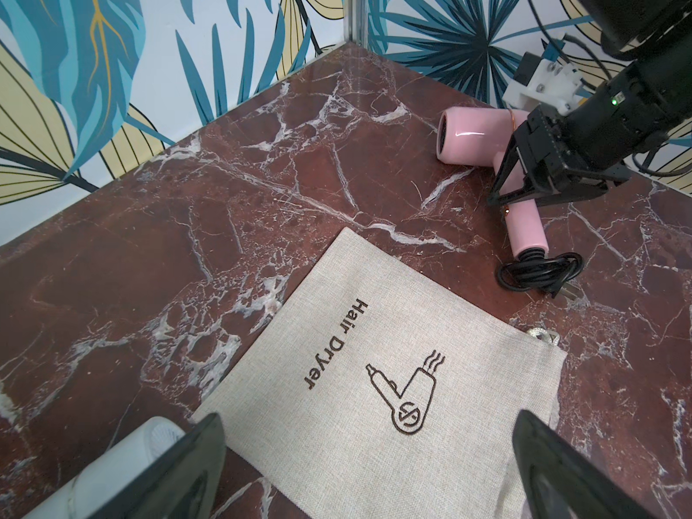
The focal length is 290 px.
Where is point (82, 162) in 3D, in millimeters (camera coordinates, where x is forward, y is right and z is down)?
(380, -318, -111)

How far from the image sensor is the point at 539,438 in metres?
0.077

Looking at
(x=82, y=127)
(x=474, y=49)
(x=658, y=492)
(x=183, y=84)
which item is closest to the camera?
(x=658, y=492)

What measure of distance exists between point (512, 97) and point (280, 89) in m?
0.353

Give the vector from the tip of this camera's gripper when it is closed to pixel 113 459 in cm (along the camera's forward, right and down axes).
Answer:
(9.1, -14.6, 6.2)

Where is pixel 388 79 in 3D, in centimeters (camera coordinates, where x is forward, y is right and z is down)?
(50.0, 7.5, -29.3)

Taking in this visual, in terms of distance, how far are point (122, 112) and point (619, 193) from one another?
2.146 feet

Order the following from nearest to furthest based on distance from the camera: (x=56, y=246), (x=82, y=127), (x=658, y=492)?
(x=658, y=492)
(x=56, y=246)
(x=82, y=127)

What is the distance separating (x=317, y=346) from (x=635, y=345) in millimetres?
314

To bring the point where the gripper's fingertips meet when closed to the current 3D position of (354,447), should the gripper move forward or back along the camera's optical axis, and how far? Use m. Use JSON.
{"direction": "forward", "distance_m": 0.139}

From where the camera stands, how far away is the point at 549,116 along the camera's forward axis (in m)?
0.245

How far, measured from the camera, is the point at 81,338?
0.942ft

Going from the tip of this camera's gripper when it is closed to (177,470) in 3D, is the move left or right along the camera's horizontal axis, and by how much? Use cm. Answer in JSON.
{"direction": "left", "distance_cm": 4.9}

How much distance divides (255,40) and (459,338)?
20.01 inches

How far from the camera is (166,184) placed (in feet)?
1.252

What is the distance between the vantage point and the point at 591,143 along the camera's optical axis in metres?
0.229

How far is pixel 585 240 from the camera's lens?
32.8 centimetres

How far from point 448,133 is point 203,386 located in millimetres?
359

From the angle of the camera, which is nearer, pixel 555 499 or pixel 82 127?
pixel 555 499

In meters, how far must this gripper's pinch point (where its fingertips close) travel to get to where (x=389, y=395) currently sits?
0.172

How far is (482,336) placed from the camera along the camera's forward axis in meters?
0.274

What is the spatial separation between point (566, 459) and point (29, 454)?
0.356 m

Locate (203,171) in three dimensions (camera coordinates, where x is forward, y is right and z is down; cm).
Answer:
(39.2, -18.2, -10.7)

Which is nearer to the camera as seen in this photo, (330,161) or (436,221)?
(436,221)

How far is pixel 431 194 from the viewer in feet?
1.205

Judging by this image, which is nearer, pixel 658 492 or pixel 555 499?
pixel 555 499

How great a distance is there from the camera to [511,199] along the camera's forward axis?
29.7 cm
